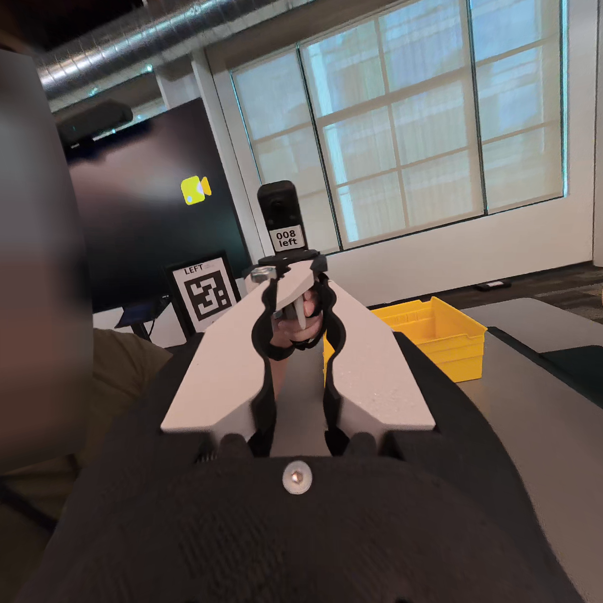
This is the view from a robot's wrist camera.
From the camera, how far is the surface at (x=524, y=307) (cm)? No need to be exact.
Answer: about 66 centimeters
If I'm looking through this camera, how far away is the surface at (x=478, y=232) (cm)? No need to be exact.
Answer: about 269 centimeters
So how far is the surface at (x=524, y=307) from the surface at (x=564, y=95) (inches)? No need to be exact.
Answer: about 121 inches
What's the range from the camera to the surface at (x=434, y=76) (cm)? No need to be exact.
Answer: about 243 centimeters
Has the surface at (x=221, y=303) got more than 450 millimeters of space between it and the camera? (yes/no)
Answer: yes
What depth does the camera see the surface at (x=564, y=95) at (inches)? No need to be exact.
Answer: about 91 inches
